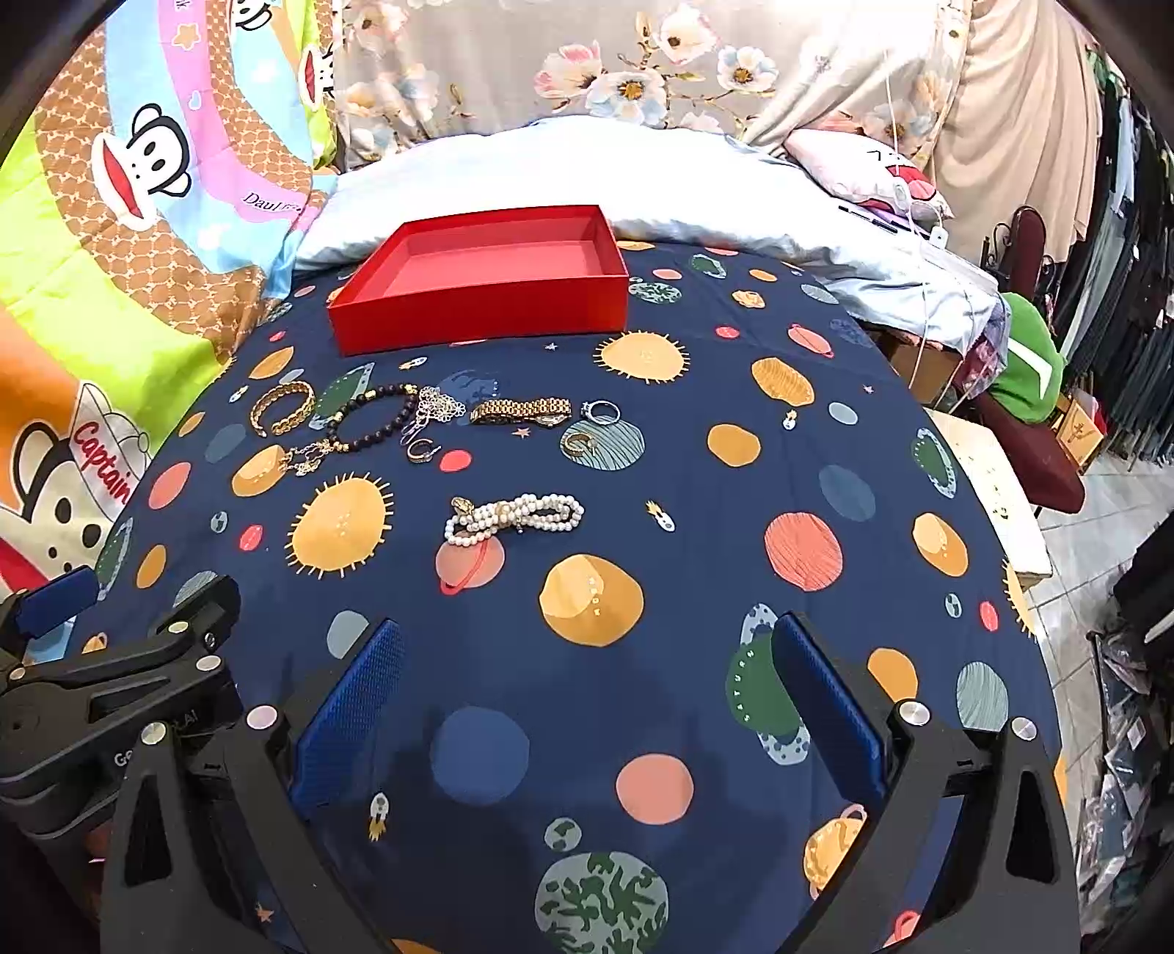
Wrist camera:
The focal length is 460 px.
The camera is 189 millimetres above the bed.
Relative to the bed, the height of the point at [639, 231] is 15 millimetres.
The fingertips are 66 millimetres off the bed.
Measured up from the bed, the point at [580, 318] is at 16 millimetres.
